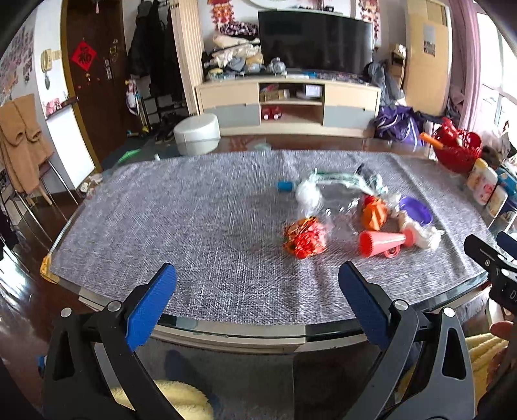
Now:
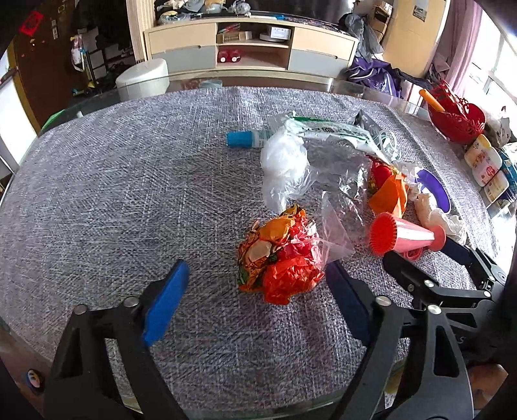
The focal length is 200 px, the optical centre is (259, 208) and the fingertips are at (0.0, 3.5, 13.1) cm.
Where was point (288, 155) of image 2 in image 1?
[308, 192]
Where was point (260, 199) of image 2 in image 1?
[296, 216]
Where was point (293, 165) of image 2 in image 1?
[312, 198]
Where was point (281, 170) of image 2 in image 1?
[305, 200]
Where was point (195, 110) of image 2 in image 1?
[256, 167]
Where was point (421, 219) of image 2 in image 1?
[399, 228]
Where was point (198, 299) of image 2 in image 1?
[261, 261]
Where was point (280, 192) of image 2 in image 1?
[306, 212]
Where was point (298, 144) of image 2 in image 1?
[314, 186]
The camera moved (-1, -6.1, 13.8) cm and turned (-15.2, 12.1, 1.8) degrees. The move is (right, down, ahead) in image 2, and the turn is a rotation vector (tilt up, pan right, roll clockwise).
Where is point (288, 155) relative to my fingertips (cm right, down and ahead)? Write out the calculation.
Same point in image 1: (308, 192)
Lens distortion: too large to triangulate
Depth by eye ≈ 13.4 cm
Right of the camera ≈ 2.0 cm
Down from the camera ≈ -3.7 cm
Offset = (right, down, depth) − fingertips = (2.0, -3.7, 13.4) − (0.0, 3.5, 13.1) = (2.0, -7.2, 0.3) cm
Would closing now pinch that exact spot? no
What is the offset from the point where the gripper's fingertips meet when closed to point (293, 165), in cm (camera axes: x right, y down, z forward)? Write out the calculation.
Same point in image 1: (312, 198)
Lens distortion: small
With the camera's turn undone = (312, 198) rotated by (15.2, -12.1, -1.8) degrees = (269, 143)
Parallax in x = 269 − 293 = -24 px
Pixels from centre = 269 − 259 = 10 px
Depth = (focal length × move right − pixels from centre × move ahead) / parallax = (200 × (-1) − 10 × 13.8) / (-24) = (-200 − 138) / (-24) = -338 / (-24) = 14.1 cm
Right of the camera = (x − centre x) × depth / focal length = (293 − 259) × 14.1 / 200 = 2.4 cm
Down from the camera = (y − centre y) × depth / focal length = (165 − 208) × 14.1 / 200 = -3.0 cm
Offset = (right, down, depth) − fingertips = (2.4, -3.0, 14.1) − (0.0, 3.5, 13.1) = (2.4, -6.5, 1.0) cm
Would closing now pinch that exact spot? no
